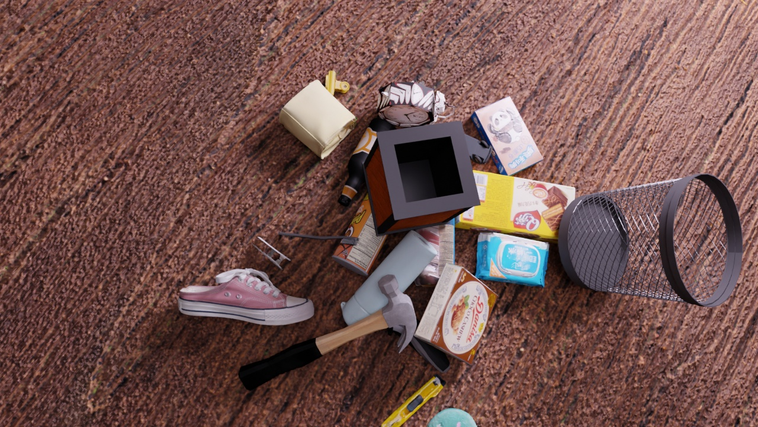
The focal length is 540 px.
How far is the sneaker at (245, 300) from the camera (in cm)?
96.1
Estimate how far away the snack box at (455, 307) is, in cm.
99.3
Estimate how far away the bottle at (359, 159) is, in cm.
105.6
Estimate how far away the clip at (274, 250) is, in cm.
100.6
